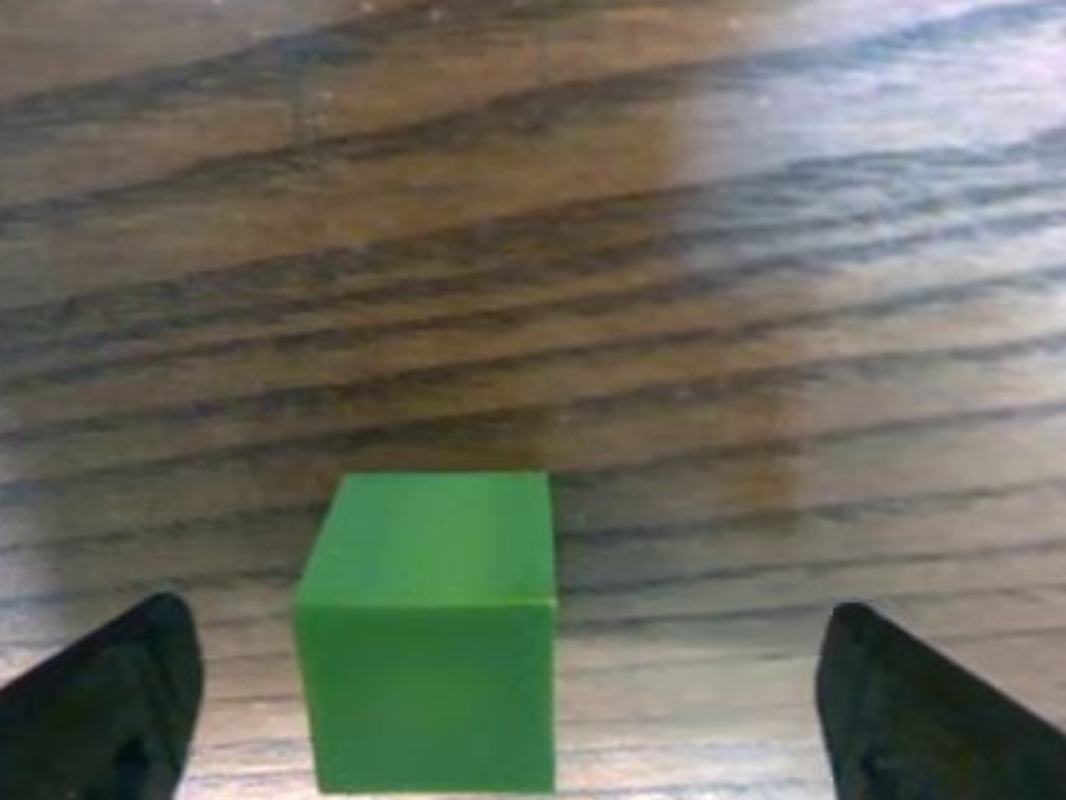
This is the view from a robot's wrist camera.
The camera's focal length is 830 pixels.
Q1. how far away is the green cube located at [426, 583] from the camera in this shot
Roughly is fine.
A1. Its depth is about 8 cm.

